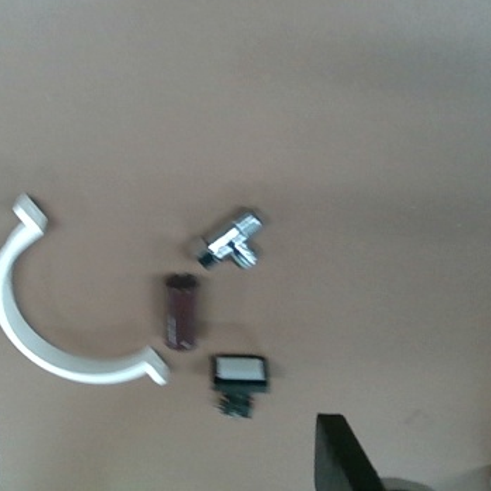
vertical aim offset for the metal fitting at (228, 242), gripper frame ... 3.5 centimetres up.
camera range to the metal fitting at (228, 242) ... 43.6 centimetres.
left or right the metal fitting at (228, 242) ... Right.
